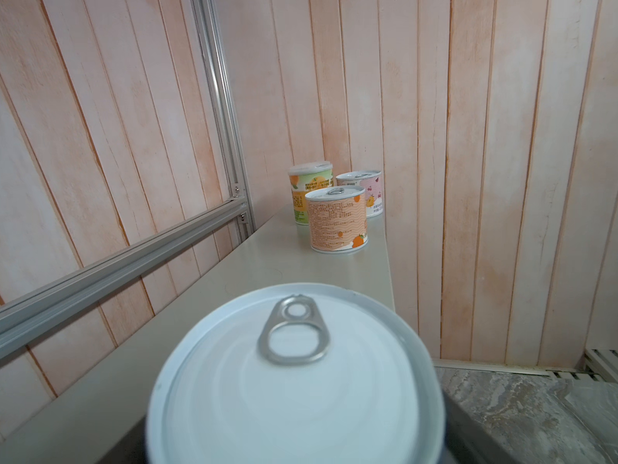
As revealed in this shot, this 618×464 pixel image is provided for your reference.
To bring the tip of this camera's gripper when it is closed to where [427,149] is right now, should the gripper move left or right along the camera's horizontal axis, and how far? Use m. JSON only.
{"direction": "right", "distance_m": 0.240}

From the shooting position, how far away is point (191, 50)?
0.51 metres

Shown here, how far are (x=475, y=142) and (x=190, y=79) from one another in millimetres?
557

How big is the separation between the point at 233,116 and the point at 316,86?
0.19m

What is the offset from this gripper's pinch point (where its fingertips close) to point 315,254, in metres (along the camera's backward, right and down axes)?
(-0.226, 0.011, -0.027)

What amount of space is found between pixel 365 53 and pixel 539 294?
58.8 cm

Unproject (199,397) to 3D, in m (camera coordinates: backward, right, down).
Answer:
(-0.069, -0.030, 0.042)

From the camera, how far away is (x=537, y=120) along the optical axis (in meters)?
0.48

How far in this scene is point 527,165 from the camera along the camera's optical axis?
0.50m

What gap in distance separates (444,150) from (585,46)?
0.23m

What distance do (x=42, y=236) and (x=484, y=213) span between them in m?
0.70

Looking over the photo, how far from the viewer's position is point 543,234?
53.1 cm

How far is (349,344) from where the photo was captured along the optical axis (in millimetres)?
80

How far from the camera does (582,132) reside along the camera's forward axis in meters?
0.47

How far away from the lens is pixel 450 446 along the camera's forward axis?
0.07m

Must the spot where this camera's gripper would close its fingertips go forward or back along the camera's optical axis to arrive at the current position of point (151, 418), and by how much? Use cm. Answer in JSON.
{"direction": "back", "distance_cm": 2.4}

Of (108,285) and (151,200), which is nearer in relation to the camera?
(108,285)

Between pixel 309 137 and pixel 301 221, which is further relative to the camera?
pixel 309 137

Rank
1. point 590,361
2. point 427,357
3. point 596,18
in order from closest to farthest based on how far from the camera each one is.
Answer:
1. point 427,357
2. point 596,18
3. point 590,361

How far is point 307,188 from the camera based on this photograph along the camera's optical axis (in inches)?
16.41

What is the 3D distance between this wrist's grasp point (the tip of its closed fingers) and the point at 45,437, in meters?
0.15

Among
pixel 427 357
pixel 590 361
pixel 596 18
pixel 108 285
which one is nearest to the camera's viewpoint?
pixel 427 357

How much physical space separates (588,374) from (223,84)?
933mm

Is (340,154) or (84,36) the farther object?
(340,154)

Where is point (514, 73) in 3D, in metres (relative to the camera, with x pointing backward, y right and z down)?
(-0.469, 0.356, -0.257)

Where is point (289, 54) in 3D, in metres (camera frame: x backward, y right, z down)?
(-0.531, -0.041, -0.334)

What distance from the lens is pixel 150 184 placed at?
0.40 meters
